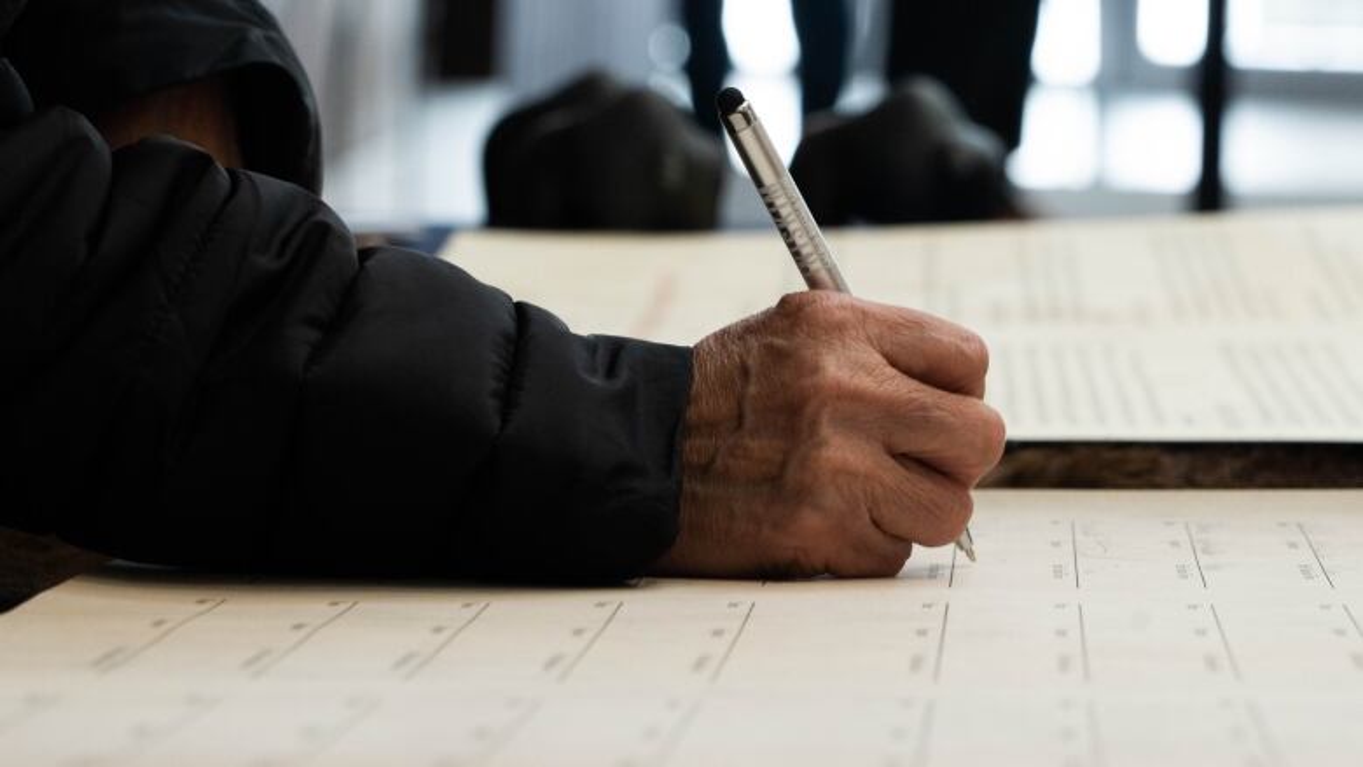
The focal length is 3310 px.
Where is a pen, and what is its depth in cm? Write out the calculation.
Position in the image: (788, 210)
Edges: (726, 88), (974, 559)
Span in pixels = sqrt((974 - 726)^2 + (559 - 88)^2) = 532 px
Actual span: about 13.6 cm
Distance from the camera = focal length * actual span / span in pixels = 3310 * 13.6 / 532 = 84.6 cm
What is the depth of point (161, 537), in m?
0.792
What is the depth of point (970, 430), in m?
0.819
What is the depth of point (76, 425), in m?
0.773
